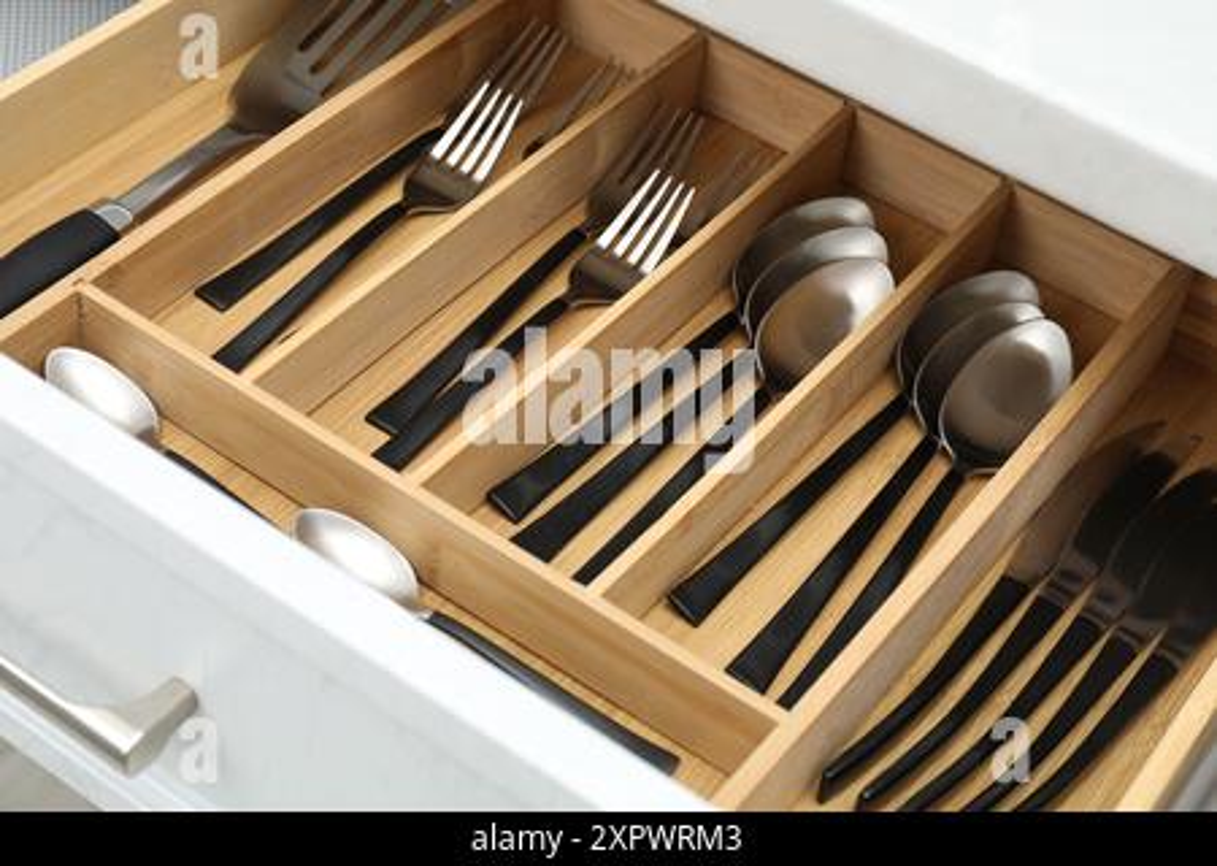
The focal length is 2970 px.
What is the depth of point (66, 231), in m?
1.159
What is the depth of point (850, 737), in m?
1.064
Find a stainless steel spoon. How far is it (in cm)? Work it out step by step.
Position in the image: (972, 450)
Edges: (793, 704), (1053, 323)
Apparent span = √((1053 − 793)² + (704 − 323)²) = 461 px
Real span ≈ 18.0 cm
Distance from the camera = focal length × real span ÷ apparent span = 2970 × 18.0 ÷ 461 = 116.0 cm
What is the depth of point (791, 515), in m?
1.135
